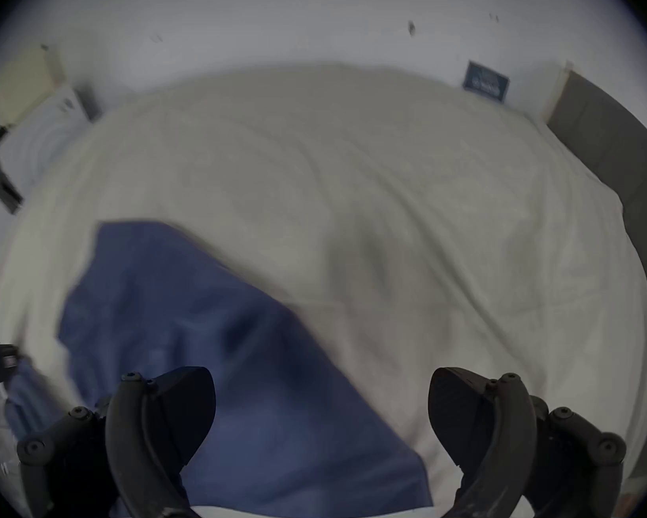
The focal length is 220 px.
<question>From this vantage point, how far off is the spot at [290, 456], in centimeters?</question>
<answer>9.3cm</answer>
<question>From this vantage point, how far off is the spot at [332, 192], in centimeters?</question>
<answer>18.7cm</answer>
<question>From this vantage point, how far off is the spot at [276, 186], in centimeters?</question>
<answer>19.1cm</answer>
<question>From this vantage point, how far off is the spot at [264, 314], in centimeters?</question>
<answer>13.2cm</answer>
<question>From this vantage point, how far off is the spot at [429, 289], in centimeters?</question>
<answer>14.4cm</answer>
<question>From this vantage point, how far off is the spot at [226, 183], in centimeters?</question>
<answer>19.4cm</answer>
